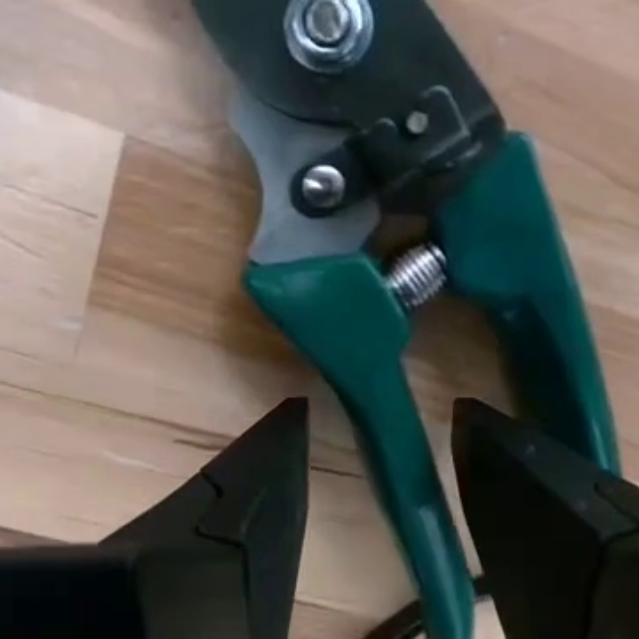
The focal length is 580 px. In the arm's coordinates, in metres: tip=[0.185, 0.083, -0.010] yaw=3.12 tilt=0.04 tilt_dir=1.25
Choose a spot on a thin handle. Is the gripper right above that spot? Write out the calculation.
Thin handle: at (322, 295)
Going straight down, the gripper lands at: (391, 416)
Offset right in the picture ≈ -0.013 m
Offset up in the picture ≈ 0.026 m
Picture right, in the arm's axes = (cos(yaw), sin(yaw)) = (cos(3.12), sin(3.12)) = (-1.000, 0.022)
Picture up, in the arm's axes = (-sin(yaw), cos(yaw)) = (-0.022, -1.000)
Move = offset right × picture right + offset up × picture up = -0.013 × (-1.000, 0.022) + 0.026 × (-0.022, -1.000) = (0.012, -0.026) m
New position = tip + move = (0.185, 0.083) + (0.012, -0.026) = (0.197, 0.057) m
Distance to move = √(0.012² + (-0.026)²) = 0.029 m
Lined up (within 0.02 m)? 0.029 ≥ 0.02, so no
